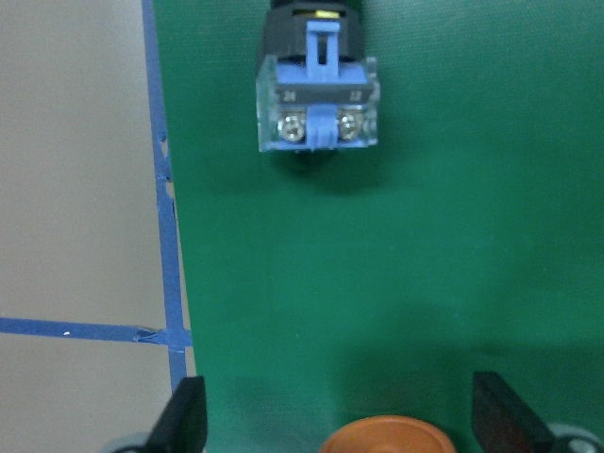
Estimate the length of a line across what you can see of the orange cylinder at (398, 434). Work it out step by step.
Real span ≈ 4.2 cm
Edge pixels: (332, 434), (446, 434)
Span in pixels = 446 - 332 = 114 px
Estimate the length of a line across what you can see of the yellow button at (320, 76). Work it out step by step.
Real span ≈ 3.9 cm
Edge pixels: (257, 76), (377, 76)
Span in pixels = 377 - 257 = 120 px
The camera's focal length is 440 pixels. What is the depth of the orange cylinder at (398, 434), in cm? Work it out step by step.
Distance = focal length · real span / span in pixels = 440 · 4.2 / 114 = 16.2 cm
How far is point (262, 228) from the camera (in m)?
0.158
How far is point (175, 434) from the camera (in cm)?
11.2
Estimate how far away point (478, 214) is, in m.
0.148
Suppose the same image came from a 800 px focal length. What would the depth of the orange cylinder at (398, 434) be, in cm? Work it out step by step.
Distance = focal length · real span / span in pixels = 800 · 4.2 / 114 = 29.5 cm
